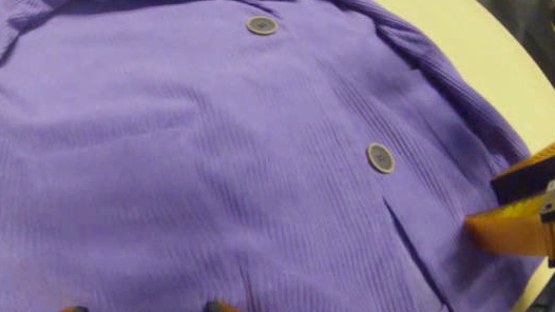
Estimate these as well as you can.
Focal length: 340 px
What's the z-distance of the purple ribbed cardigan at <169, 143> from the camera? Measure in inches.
The camera is 7.3 in from the purple ribbed cardigan at <169, 143>.
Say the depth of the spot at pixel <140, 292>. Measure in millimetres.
It's 140 mm away.
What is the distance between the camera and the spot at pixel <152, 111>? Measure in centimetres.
About 19.3 cm from the camera.
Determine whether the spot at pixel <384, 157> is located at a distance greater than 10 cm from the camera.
yes
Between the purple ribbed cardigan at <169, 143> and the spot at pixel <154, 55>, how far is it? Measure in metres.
approx 0.083 m
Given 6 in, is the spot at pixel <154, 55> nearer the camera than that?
no
